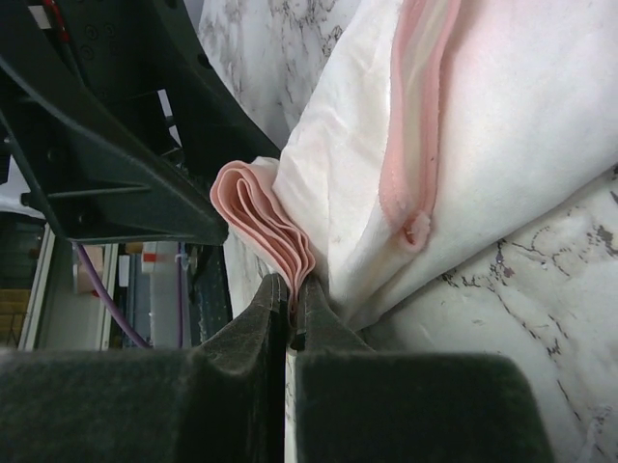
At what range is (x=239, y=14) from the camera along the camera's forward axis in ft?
1.064

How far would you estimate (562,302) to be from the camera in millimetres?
76

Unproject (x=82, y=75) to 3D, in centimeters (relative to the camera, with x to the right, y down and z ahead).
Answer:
(-10.3, -7.1, 16.7)

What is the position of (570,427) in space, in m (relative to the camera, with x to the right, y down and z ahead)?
(0.051, 0.038, 0.074)

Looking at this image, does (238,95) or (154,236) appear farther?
(238,95)

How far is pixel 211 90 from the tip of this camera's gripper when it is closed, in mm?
107

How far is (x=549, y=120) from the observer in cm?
7.2

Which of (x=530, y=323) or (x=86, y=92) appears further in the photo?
(x=86, y=92)

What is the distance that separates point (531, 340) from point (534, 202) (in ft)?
0.099

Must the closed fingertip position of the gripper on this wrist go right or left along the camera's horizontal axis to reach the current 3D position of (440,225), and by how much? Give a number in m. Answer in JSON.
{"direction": "right", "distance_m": 0.037}

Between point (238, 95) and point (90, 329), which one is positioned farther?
point (90, 329)

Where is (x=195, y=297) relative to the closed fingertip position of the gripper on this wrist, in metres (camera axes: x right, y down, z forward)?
(-0.117, 0.047, 0.250)

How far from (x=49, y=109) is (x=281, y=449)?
5.53 inches

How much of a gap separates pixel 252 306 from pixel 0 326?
267.5cm

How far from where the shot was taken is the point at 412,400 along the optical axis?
0.030 metres

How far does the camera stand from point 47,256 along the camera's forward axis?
2230 mm

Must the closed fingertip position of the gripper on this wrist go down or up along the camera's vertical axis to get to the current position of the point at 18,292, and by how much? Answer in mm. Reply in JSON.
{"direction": "down", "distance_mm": 320}

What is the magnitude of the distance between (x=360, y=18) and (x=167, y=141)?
0.142 metres

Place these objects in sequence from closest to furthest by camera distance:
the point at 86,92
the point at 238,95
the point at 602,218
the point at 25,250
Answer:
the point at 602,218, the point at 86,92, the point at 238,95, the point at 25,250

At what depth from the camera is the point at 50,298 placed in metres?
2.275

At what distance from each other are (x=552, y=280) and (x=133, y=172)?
0.476ft

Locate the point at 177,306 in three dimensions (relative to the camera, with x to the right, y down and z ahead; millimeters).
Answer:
(-183, 98, 513)

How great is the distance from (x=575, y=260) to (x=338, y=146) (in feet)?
0.231

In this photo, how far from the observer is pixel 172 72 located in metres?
0.190

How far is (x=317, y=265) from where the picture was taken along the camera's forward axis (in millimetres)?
134

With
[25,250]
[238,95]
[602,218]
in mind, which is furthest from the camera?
[25,250]

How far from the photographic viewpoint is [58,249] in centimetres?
236.4
